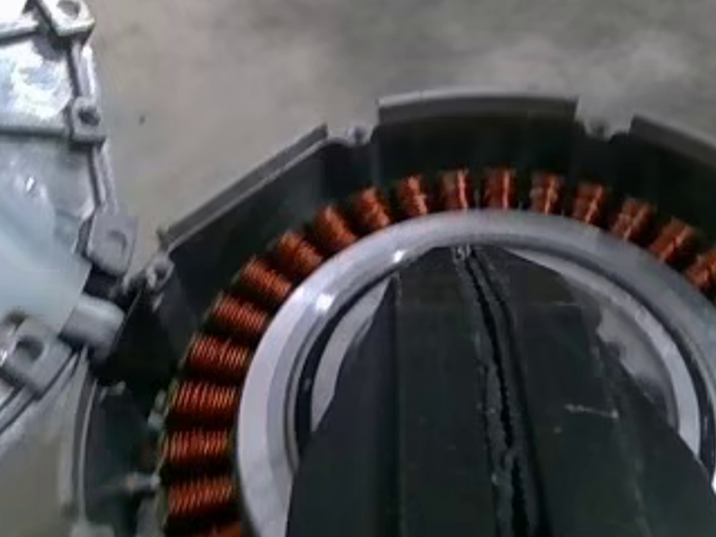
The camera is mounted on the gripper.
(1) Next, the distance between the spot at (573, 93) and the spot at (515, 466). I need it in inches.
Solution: About 4.5 in
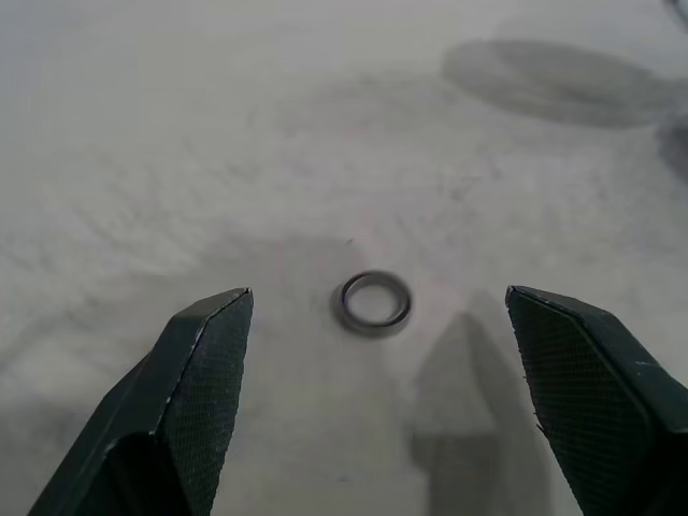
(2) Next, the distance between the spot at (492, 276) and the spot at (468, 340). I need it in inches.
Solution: About 1.0 in
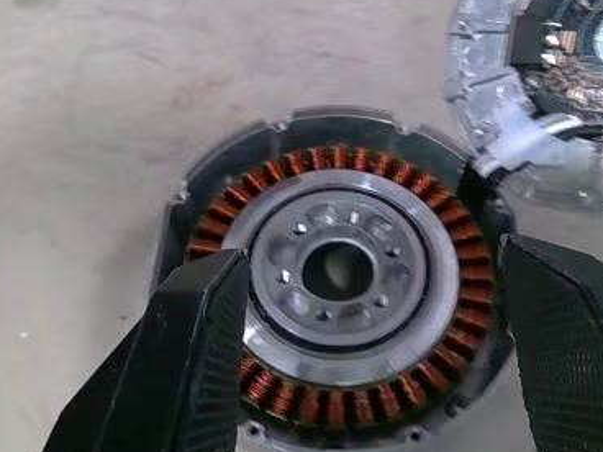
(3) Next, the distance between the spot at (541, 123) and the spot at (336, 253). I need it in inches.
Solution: About 2.4 in
